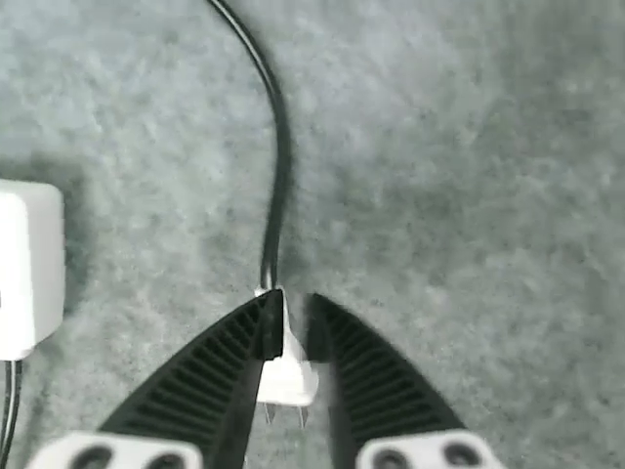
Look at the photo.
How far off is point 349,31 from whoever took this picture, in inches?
5.5 inches

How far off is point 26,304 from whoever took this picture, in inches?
5.5 inches

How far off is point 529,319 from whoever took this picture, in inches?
6.2 inches

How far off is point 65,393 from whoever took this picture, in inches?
6.4 inches

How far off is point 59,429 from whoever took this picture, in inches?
6.5 inches

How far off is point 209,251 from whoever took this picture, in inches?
6.0 inches

